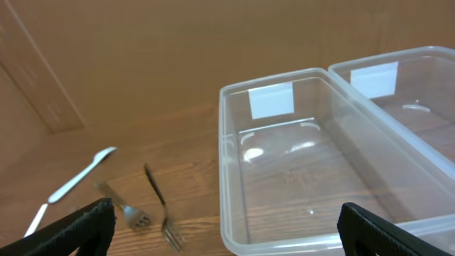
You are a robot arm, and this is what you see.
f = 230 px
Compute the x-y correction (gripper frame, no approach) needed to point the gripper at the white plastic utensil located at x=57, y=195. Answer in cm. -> left by 30.3cm / down by 21.3cm
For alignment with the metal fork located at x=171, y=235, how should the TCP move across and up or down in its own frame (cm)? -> left by 7.2cm / down by 18.0cm
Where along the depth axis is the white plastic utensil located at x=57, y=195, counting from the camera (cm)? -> 40.7cm
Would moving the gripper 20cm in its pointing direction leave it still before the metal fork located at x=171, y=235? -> nope
